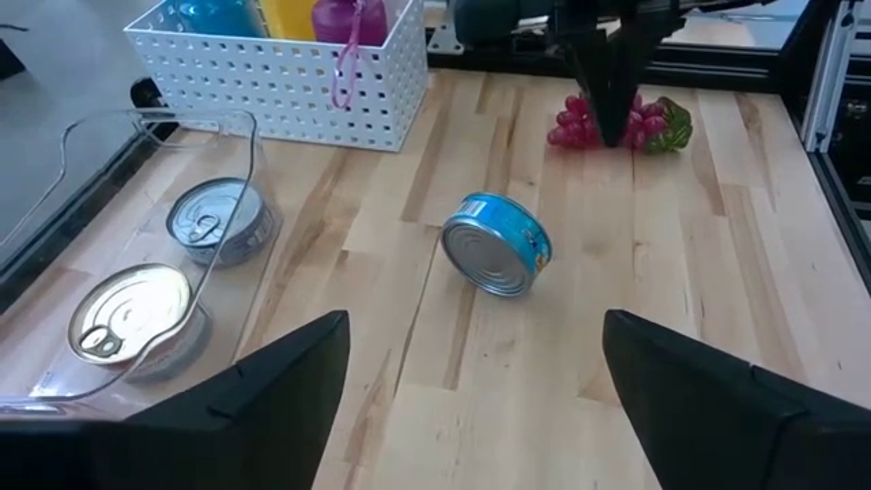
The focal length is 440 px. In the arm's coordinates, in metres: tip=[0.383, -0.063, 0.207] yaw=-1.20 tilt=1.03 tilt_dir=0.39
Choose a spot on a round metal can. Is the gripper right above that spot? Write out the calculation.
Round metal can: pixel (494, 237)
Where the gripper would land: below the picture
Offset right in the picture ≈ 0.024 m
Offset up in the picture ≈ 0.150 m
Picture right, in the arm's axes = (cos(yaw), sin(yaw)) = (cos(-1.20), sin(-1.20)) = (0.362, -0.932)
Picture up, in the arm's axes = (-sin(yaw), cos(yaw)) = (0.932, 0.362)
Move = offset right · picture right + offset up · picture up = 0.024 · (0.362, -0.932) + 0.150 · (0.932, 0.362) = (0.148, 0.032) m
Target = tip + move = (0.383, -0.063) + (0.148, 0.032) = (0.531, -0.031) m
Length of the move = √(0.148² + 0.032²) = 0.151 m
Lined up (within 0.02 m)? 0.151 ≥ 0.02, so no
